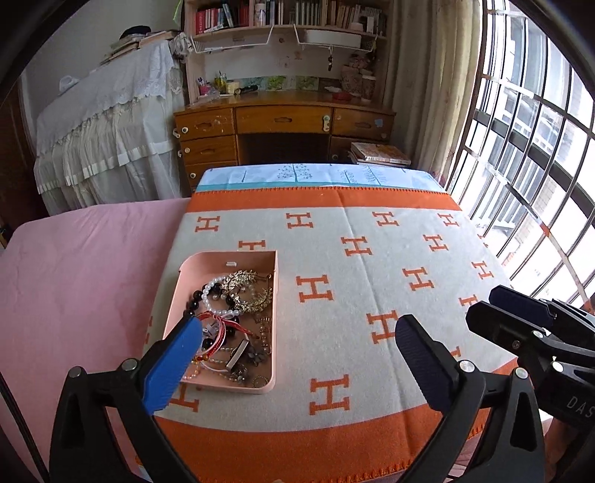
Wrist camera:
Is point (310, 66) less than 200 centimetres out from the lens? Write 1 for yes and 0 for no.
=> 1
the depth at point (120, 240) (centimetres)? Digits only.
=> 54.7
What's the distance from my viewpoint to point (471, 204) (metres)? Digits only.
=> 0.813
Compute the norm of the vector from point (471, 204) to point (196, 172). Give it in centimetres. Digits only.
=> 147.1
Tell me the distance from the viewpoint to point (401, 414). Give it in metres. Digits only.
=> 0.196
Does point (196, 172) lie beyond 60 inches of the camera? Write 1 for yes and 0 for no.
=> 0
